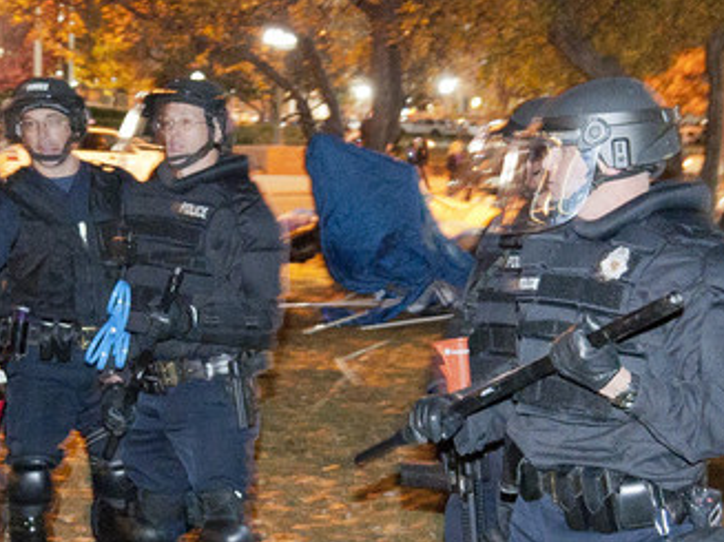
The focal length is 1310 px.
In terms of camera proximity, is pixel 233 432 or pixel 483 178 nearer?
pixel 483 178

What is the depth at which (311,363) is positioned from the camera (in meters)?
12.4

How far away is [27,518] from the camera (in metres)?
5.30

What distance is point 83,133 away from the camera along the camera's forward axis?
5.48m

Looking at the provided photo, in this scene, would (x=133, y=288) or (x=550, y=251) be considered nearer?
(x=550, y=251)

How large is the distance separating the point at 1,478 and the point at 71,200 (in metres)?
1.90

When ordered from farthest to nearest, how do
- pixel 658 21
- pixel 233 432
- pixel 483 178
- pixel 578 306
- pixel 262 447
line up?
pixel 658 21, pixel 262 447, pixel 233 432, pixel 483 178, pixel 578 306

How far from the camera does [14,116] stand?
5242mm

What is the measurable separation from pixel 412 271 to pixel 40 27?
9.21 meters

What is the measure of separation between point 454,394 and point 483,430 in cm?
13

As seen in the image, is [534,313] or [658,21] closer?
[534,313]

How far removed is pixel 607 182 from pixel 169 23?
1570 cm

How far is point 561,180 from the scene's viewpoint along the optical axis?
3.42 metres

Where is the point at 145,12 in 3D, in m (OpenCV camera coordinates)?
(-3.17, -3.78, 18.96)

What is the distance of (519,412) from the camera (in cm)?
343

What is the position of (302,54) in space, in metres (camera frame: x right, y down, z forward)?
(-1.03, -3.70, 22.19)

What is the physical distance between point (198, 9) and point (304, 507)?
11532 millimetres

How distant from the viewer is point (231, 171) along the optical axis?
4.90 m

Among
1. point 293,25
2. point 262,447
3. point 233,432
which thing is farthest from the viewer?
point 293,25

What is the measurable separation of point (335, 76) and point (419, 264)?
86.6ft

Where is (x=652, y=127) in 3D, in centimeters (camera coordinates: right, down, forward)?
(72, -36, 326)

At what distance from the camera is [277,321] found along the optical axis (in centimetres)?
497

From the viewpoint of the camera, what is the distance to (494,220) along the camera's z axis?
150 inches
